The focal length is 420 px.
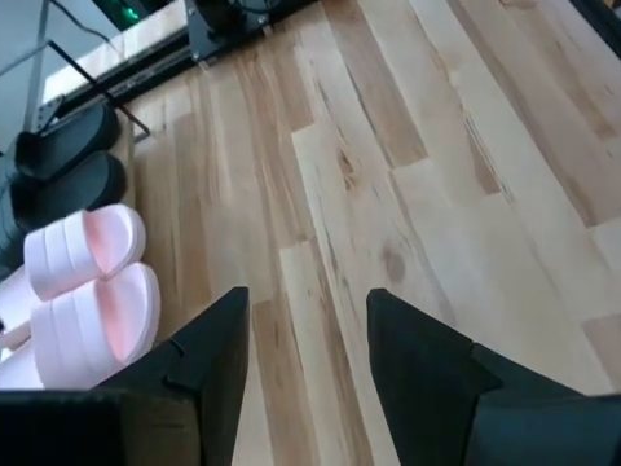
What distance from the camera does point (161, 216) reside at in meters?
0.543

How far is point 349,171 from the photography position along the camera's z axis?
46.9 centimetres

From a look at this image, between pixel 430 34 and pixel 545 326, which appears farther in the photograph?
pixel 430 34

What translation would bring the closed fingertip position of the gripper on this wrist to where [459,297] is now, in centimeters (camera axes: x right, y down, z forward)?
(12.9, 3.6, 26.9)

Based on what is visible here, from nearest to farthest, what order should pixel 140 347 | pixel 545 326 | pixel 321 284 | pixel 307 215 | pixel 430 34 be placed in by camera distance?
pixel 545 326, pixel 140 347, pixel 321 284, pixel 307 215, pixel 430 34

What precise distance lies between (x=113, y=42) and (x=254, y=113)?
403mm

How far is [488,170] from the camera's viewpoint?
0.416 m

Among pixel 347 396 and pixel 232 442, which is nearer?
pixel 232 442

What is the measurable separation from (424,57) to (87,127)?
441 mm

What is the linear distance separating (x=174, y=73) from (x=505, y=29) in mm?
463

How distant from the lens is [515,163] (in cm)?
41.0

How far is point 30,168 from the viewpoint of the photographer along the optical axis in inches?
21.07

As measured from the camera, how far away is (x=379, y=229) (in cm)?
42.9

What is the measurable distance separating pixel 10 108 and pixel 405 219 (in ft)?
10.218

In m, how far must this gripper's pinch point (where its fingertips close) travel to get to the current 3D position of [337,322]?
0.305

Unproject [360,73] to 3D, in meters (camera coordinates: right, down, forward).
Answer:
(0.060, -0.195, 0.520)

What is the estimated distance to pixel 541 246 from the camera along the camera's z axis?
373mm

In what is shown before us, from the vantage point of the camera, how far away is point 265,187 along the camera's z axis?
0.501 meters

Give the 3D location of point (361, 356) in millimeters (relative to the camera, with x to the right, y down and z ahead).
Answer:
(46, 113, 386)

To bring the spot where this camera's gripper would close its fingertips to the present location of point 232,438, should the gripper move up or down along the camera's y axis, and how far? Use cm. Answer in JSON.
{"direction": "down", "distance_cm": 2.2}

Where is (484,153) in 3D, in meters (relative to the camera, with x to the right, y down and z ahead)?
(0.169, -0.078, 0.424)

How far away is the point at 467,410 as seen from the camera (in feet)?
0.196

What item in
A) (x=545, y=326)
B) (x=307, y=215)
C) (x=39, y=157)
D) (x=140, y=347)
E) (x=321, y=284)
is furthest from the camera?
(x=39, y=157)

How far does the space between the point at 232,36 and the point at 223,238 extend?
31.5cm

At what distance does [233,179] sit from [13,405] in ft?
1.645

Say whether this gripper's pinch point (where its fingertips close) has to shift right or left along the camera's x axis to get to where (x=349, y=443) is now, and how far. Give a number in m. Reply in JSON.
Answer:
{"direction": "right", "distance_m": 0.032}

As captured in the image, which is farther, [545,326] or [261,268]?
[261,268]
